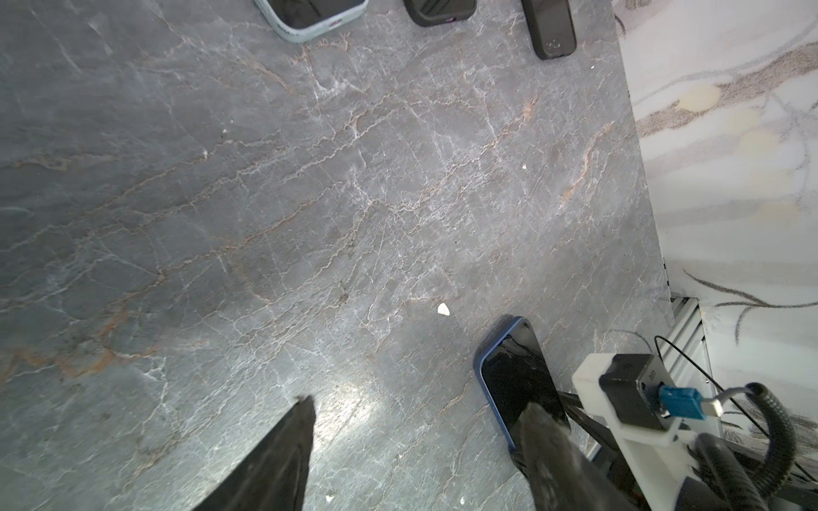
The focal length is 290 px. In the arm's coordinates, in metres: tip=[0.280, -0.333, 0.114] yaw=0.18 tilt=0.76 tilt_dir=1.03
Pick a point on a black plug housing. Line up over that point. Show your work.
Black plug housing: at (629, 384)
Where the gripper would land: (327, 349)
Error right in the image: about 0.143 m
Error up in the image: about -0.016 m
Image right, in the arm's axes = (cos(yaw), sin(yaw)) = (cos(0.18), sin(0.18)) = (0.984, 0.179)
Image up, in the arm's axes = (-sin(yaw), cos(yaw)) = (-0.179, 0.984)
Move = error right * image right + error up * image up = 0.143 * (0.984, 0.179) + (-0.016) * (-0.179, 0.984) = (0.144, 0.010) m
New position = tip + move = (0.280, -0.333) + (0.144, 0.010) = (0.424, -0.323) m
Distance to move = sqrt(0.144^2 + 0.010^2) = 0.144 m
Lined up before the move (within 0.02 m)? 0.144 >= 0.02, so no
